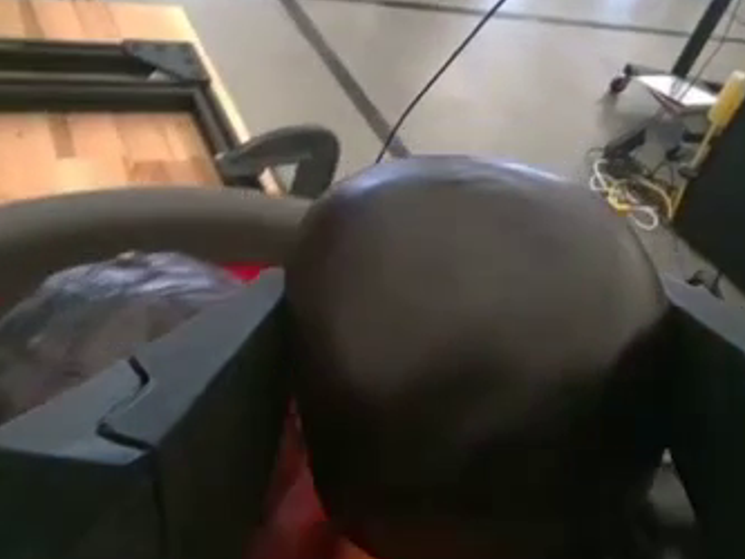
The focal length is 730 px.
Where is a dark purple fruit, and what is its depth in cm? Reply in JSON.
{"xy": [475, 327], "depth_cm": 8.1}
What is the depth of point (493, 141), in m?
2.575
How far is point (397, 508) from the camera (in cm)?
8.1
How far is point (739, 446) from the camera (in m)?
0.079
